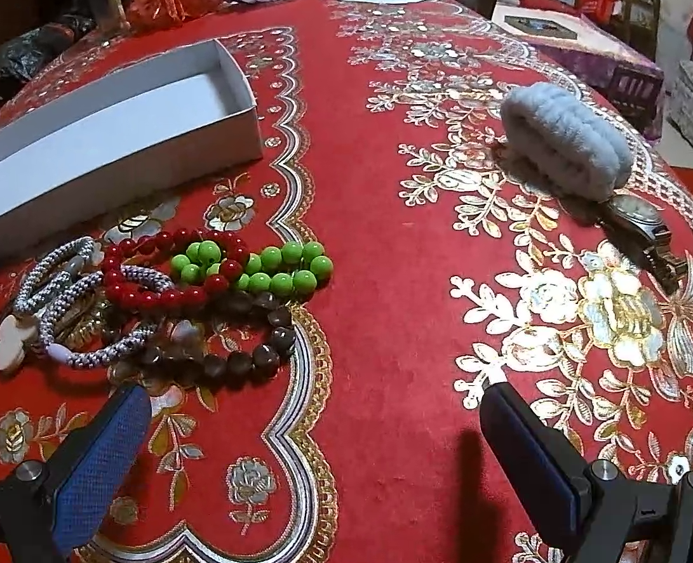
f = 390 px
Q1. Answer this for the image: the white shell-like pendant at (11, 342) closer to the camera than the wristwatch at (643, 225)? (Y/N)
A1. Y.

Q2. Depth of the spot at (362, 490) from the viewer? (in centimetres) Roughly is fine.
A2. I'd estimate 11 cm.

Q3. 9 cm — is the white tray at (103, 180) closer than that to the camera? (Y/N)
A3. N.

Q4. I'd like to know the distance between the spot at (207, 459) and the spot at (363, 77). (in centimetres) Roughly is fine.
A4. Approximately 30 cm.

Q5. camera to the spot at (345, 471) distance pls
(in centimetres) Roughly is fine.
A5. 12 cm or so.

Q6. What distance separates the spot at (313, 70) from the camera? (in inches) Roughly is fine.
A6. It's about 13 in away.

